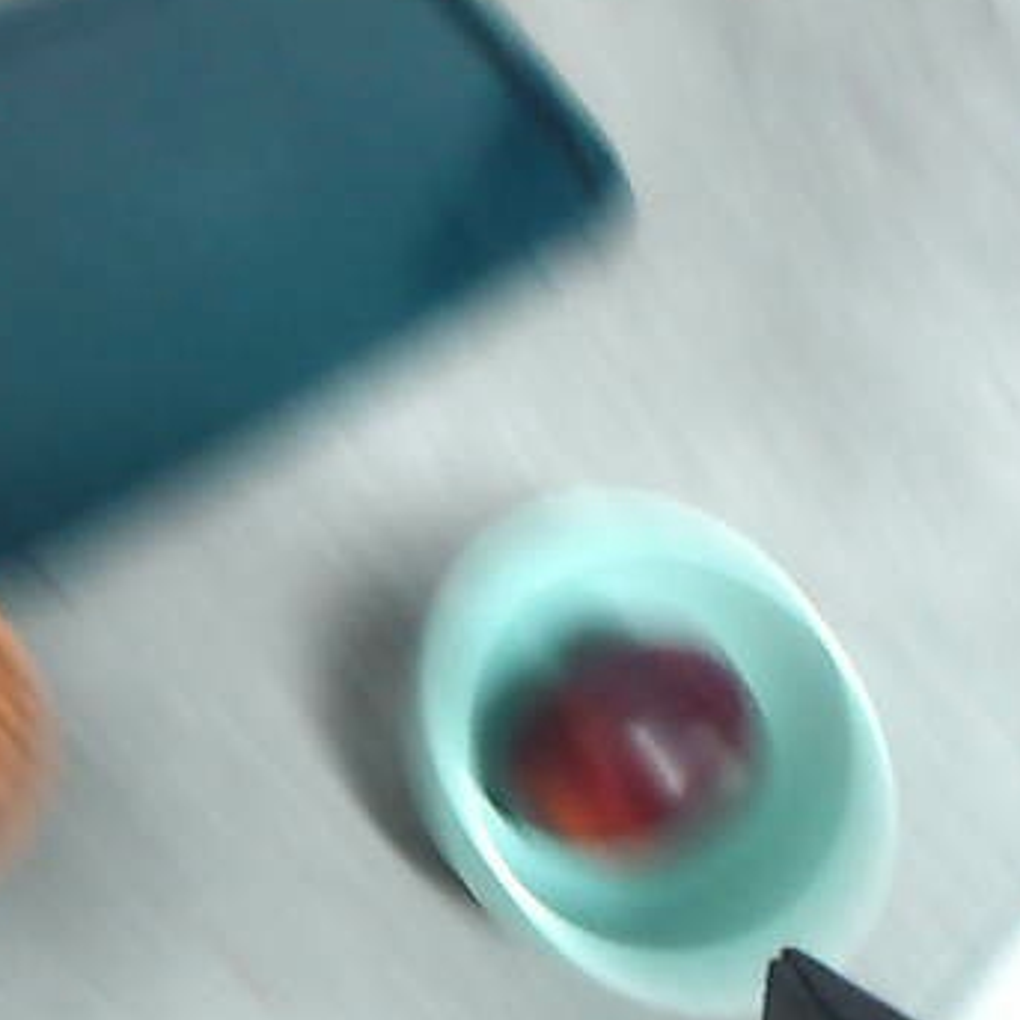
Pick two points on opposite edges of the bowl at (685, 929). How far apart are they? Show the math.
Physical span ≈ 11.9 cm
Edges: (463, 879), (831, 633)
Span in the image = √((831 - 463)² + (879 - 633)²) = 443 px
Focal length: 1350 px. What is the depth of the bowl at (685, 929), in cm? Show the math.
Depth = focal length · physical span / span in the image = 1350 · 11.9 / 443 = 36.3 cm
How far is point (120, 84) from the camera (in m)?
0.398
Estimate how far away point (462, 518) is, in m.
0.394
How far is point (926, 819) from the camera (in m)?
0.414
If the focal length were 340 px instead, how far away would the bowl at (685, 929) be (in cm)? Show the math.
Depth = focal length · physical span / span in the image = 340 · 11.9 / 443 = 9.1 cm
